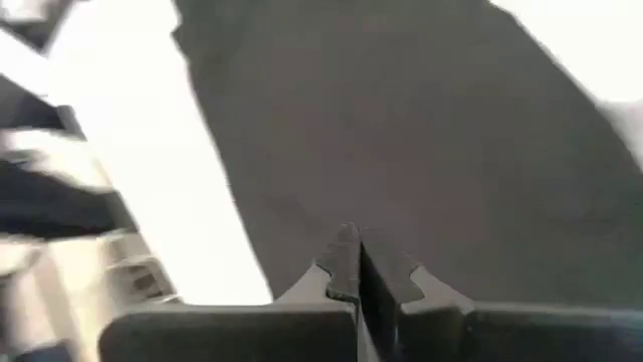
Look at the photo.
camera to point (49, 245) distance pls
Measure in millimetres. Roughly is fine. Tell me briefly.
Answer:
Somewhere near 2057 mm.
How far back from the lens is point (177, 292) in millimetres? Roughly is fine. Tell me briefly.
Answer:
About 286 mm from the camera.
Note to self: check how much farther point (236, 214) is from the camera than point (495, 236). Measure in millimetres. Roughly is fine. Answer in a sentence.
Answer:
My estimate is 91 mm.
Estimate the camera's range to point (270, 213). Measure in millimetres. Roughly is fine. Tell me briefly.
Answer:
258 mm, roughly.
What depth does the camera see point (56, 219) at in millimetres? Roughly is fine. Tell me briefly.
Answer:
Roughly 1175 mm.
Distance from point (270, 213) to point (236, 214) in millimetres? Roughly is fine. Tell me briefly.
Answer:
36 mm or so.
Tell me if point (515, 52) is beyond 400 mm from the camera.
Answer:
Nope
